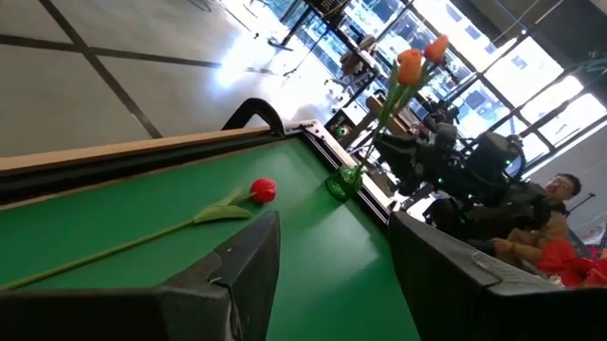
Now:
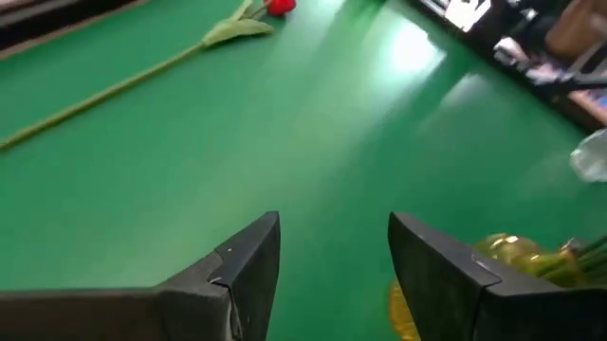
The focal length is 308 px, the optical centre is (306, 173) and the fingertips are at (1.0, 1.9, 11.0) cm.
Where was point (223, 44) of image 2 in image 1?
[209, 223]
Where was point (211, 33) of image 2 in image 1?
[202, 213]
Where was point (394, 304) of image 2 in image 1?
out of view
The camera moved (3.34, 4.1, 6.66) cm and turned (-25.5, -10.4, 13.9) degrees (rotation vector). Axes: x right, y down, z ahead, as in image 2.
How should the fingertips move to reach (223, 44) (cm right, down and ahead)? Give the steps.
Same point in image 1: (209, 223)
Lens distortion: small
Corrected for the turn = (209, 223) rotated by (25.5, 10.4, -13.9) degrees = (265, 100)
Parallax in y = 100 − 44 = 56 px
Pixels from centre = 100 − 173 = -73 px
Depth = (focal length × move down − pixels from centre × move ahead) / parallax = (308 × 4.1 − (-73) × 6.66) / 56 = (1262.8 − (-486.18)) / 56 = 1748.98 / 56 = 31.2 cm
Right of the camera = (x − centre x) × depth / focal length = (223 − 306) × 31.2 / 308 = -8.4 cm
Down from the camera = (y − centre y) × depth / focal length = (44 − 173) × 31.2 / 308 = -13.1 cm
From the fingertips = (right, down, depth) − fingertips = (-8.4, -13.1, 31.2) − (1.0, 1.9, 11.0) = (-9.4, -15.0, 20.2) cm
Between the fingers? no
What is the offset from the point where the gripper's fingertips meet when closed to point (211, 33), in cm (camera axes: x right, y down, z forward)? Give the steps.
Same point in image 1: (202, 213)
Lens distortion: small
Corrected for the turn = (202, 213) rotated by (25.5, 10.4, -13.9) degrees = (255, 92)
Parallax in y = 92 − 33 = 59 px
Pixels from centre = 92 − 173 = -81 px
Depth = (focal length × move down − pixels from centre × move ahead) / parallax = (308 × 4.1 − (-81) × 6.66) / 59 = (1262.8 − (-539.46)) / 59 = 1802.26 / 59 = 30.5 cm
Right of the camera ≈ -9.6 cm
Down from the camera ≈ -14.0 cm
From the fingertips = (right, down, depth) − fingertips = (-9.6, -14.0, 30.5) − (1.0, 1.9, 11.0) = (-10.6, -15.9, 19.5) cm
Between the fingers? no
